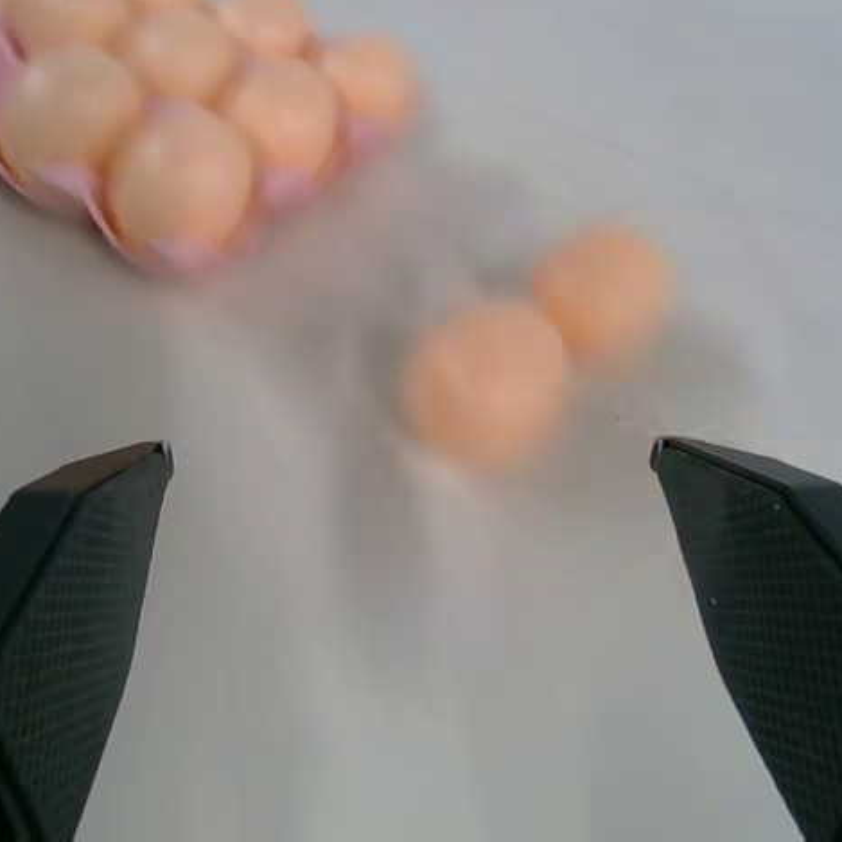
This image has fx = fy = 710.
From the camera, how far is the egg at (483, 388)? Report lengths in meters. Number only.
0.184

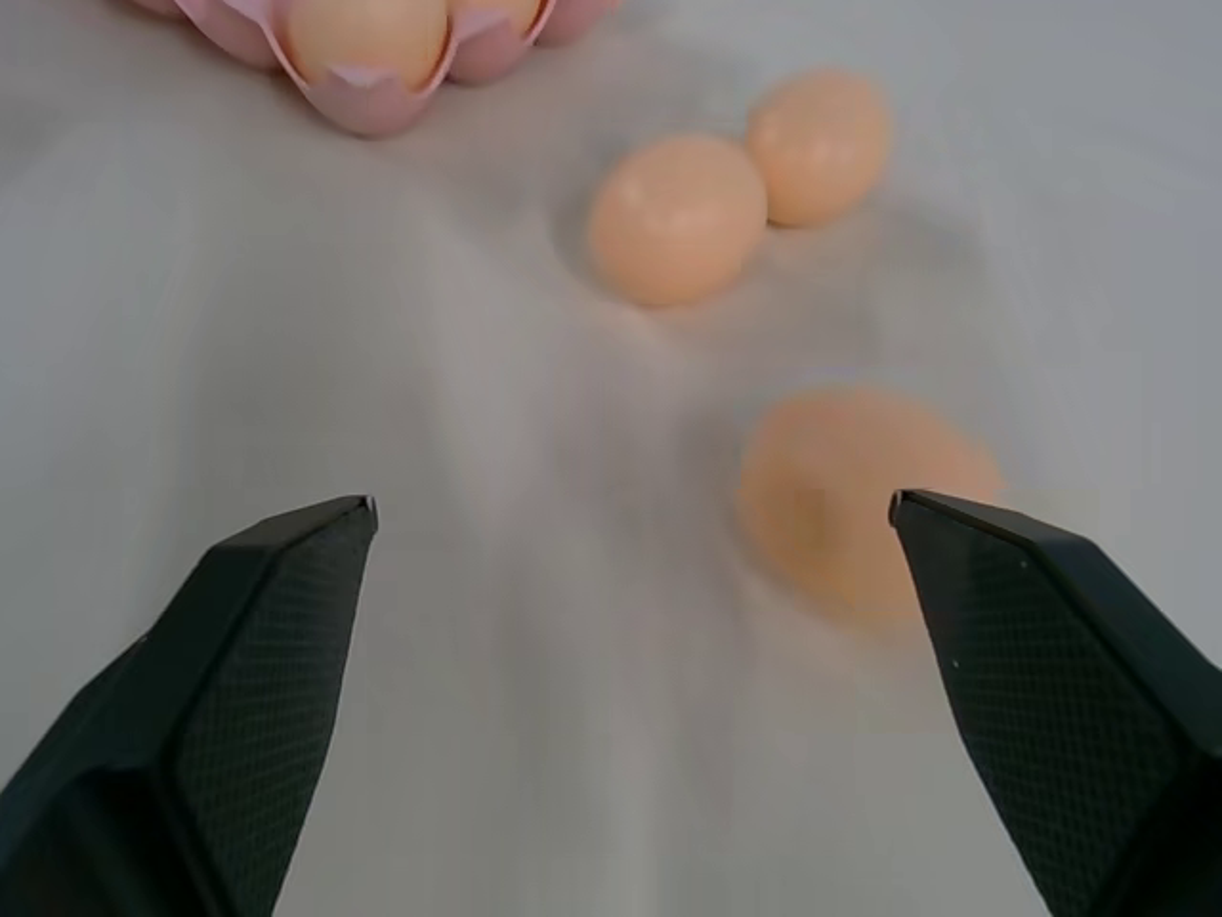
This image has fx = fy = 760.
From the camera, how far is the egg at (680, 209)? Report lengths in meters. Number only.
0.175

